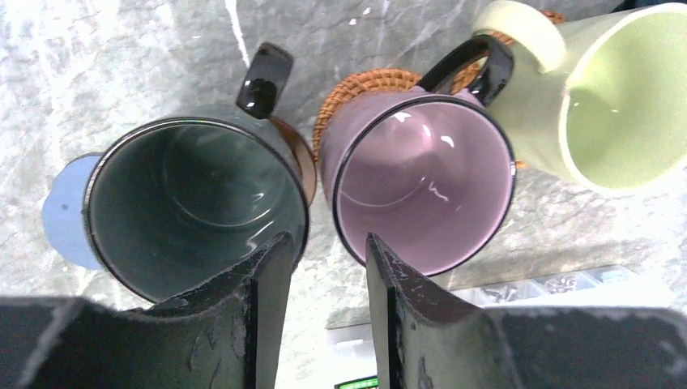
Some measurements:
Q1. How much is the distance from the spot at pixel (458, 155) to the spot at pixel (334, 19), in m?
A1. 0.112

Q2. How much more distant than the spot at pixel (334, 19) is the spot at pixel (321, 368), in m?
A2. 0.092

Q3. Looking at this photo, is the spot at pixel (374, 247) farther from the camera than the spot at pixel (145, 69)? True or false?
A3. False

Q4. Depth-wise, the spot at pixel (323, 279) or the spot at pixel (458, 155): which comes first?
A4. spot at pixel (458, 155)

Q5. distance from the spot at pixel (145, 69) to the spot at pixel (323, 279), in m?
A5. 0.188

